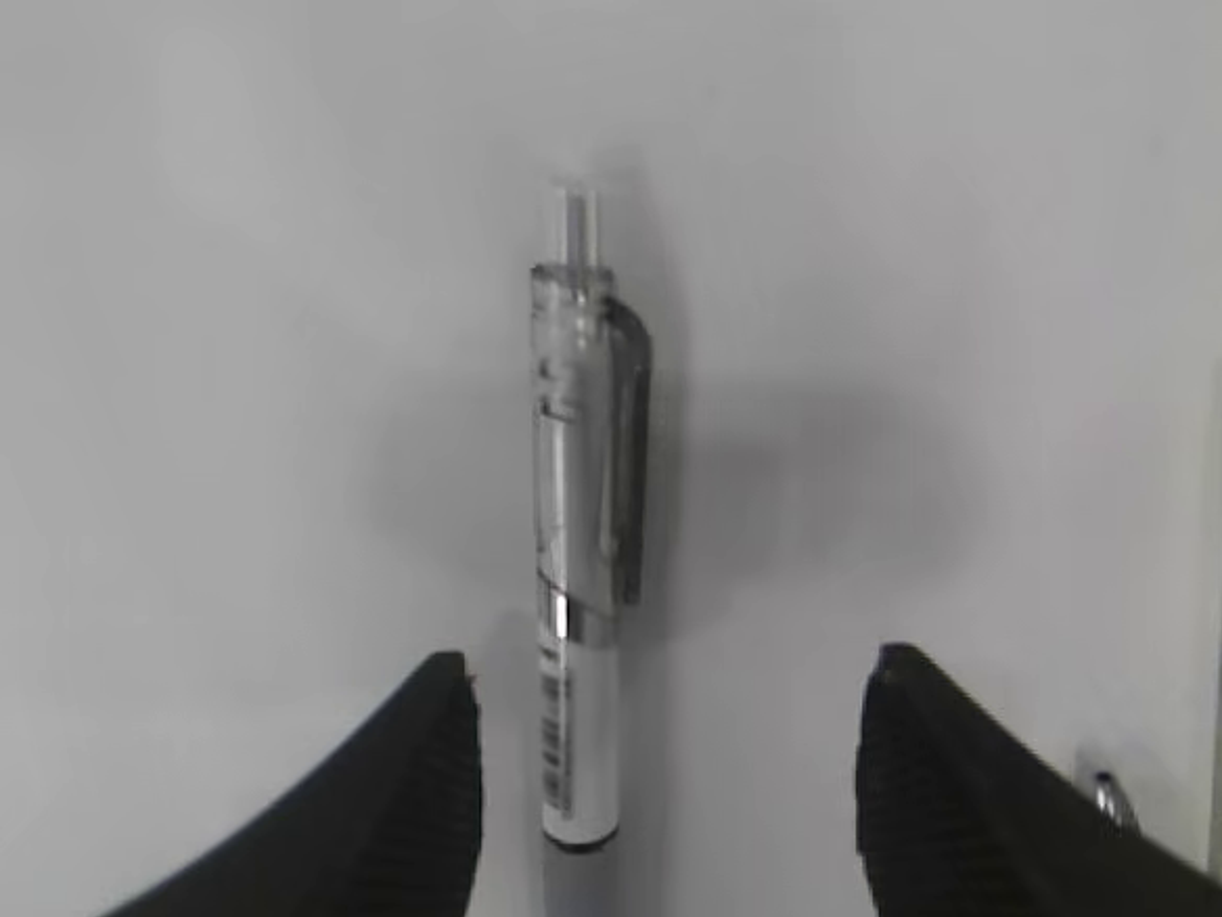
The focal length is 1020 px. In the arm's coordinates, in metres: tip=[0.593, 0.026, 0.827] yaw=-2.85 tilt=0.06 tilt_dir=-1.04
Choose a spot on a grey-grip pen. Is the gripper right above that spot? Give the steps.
Grey-grip pen: pixel (578, 608)
Going straight down, the gripper lands at: (662, 555)
Error right in the image: about -0.013 m
Error up in the image: about -0.004 m
Image right, in the arm's axes = (cos(yaw), sin(yaw)) = (cos(-2.85), sin(-2.85)) = (-0.958, -0.287)
Image up, in the arm's axes = (-sin(yaw), cos(yaw)) = (0.287, -0.958)
Move = error right * image right + error up * image up = -0.013 * (-0.958, -0.287) + (-0.004) * (0.287, -0.958) = (0.011, 0.008) m
Goal = tip + move = (0.593, 0.026) + (0.011, 0.008) = (0.604, 0.034) m
Distance to move = sqrt(0.011^2 + 0.008^2) = 0.014 m
Lined up (within 0.02 m)? 0.014 < 0.02, so yes
